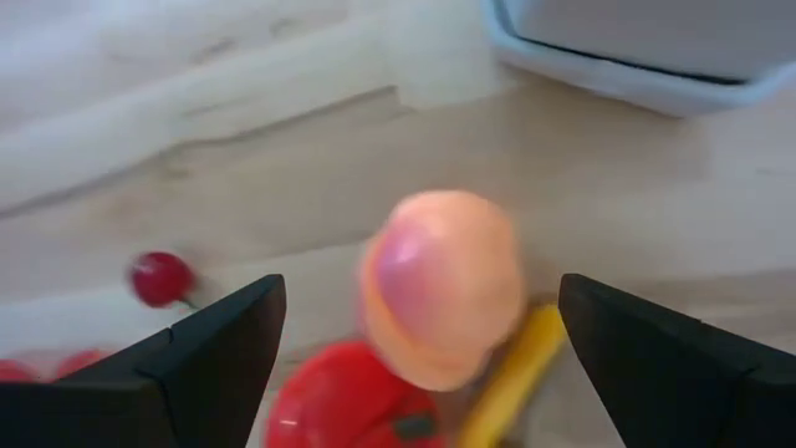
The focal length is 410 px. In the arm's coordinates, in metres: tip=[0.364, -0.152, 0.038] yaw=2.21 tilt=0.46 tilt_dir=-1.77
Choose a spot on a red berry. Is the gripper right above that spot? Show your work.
Red berry: pixel (162, 275)
Spot straight below the gripper: (438, 286)
Error right in the image: about -0.119 m
Error up in the image: about -0.006 m (measured parallel to the ground, though from here the point appears above the landing spot)
Image right, in the arm's axes = (cos(yaw), sin(yaw)) = (cos(2.21), sin(2.21)) = (-0.597, 0.803)
Image up, in the arm's axes = (-sin(yaw), cos(yaw)) = (-0.803, -0.597)
Move = error right * image right + error up * image up = -0.119 * (-0.597, 0.803) + (-0.006) * (-0.803, -0.597) = (0.076, -0.092) m
New position = tip + move = (0.364, -0.152) + (0.076, -0.092) = (0.440, -0.244) m
Length of the move = sqrt(0.076^2 + (-0.092)^2) = 0.119 m
Lined up (within 0.02 m)? 0.119 >= 0.02, so no
